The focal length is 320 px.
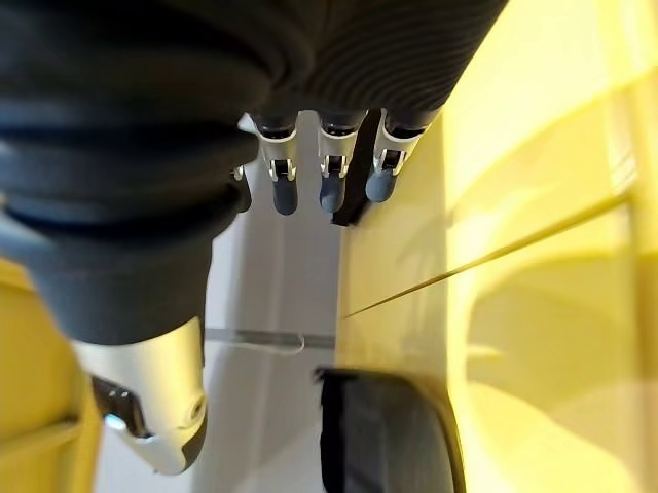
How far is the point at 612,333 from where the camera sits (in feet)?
0.529

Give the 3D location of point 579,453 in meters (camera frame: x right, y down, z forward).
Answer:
(0.139, 0.100, 0.169)

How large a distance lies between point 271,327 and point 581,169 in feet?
2.198

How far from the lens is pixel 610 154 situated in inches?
6.77

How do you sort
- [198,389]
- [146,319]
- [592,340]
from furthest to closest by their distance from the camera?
[592,340], [198,389], [146,319]

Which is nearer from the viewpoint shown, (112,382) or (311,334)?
(112,382)

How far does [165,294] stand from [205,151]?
0.040 meters

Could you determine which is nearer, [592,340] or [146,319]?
[146,319]

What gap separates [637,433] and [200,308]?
0.197 meters

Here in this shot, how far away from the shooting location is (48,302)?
0.254ft

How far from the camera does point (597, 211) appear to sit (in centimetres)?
17.6

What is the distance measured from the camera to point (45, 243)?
60 mm

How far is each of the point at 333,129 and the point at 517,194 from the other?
15.4 cm

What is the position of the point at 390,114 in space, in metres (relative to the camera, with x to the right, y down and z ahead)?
(0.032, -0.062, 0.136)

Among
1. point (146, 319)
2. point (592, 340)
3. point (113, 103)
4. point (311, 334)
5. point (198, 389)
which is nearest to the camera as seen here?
point (113, 103)

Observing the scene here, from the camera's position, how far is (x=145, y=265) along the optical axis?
0.071 meters

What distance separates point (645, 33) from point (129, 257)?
0.838 feet

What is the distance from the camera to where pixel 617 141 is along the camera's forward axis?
0.553ft

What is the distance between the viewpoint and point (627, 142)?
163mm

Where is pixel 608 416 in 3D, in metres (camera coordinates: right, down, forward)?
(0.144, 0.076, 0.157)

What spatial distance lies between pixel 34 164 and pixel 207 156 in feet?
0.088

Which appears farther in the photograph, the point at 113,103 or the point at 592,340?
the point at 592,340

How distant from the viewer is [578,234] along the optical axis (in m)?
0.186
